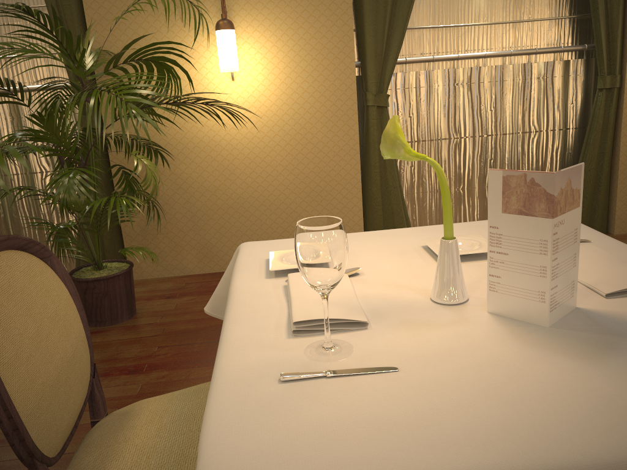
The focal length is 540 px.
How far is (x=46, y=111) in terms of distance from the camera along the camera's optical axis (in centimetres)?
264

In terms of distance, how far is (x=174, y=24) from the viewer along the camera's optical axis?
3.37m

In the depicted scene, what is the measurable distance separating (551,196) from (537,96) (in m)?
3.32

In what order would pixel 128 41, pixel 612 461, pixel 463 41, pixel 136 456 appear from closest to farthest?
pixel 612 461 → pixel 136 456 → pixel 128 41 → pixel 463 41

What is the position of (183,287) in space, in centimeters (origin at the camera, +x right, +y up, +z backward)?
(-84, -34, -354)

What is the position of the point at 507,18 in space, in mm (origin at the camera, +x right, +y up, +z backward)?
(1341, 1497, -3745)

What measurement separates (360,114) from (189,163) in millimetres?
1220

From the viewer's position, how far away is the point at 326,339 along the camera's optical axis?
3.01 ft

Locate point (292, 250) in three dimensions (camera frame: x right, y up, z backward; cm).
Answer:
(-6, -4, -144)

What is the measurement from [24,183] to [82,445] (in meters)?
3.05

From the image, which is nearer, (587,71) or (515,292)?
(515,292)

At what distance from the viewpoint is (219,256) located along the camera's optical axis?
3.78 meters

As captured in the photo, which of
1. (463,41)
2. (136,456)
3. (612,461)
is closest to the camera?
(612,461)

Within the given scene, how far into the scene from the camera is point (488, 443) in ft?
2.18

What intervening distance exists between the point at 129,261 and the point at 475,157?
2.48 metres

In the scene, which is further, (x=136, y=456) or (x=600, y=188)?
(x=600, y=188)

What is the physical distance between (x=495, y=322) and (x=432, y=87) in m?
3.07

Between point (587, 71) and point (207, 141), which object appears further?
point (587, 71)

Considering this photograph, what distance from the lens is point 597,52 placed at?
3.69 m

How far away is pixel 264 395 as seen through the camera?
2.65 ft

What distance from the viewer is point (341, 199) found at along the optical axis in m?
3.74

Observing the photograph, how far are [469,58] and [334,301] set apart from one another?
10.3ft

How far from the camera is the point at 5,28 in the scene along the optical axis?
138 inches
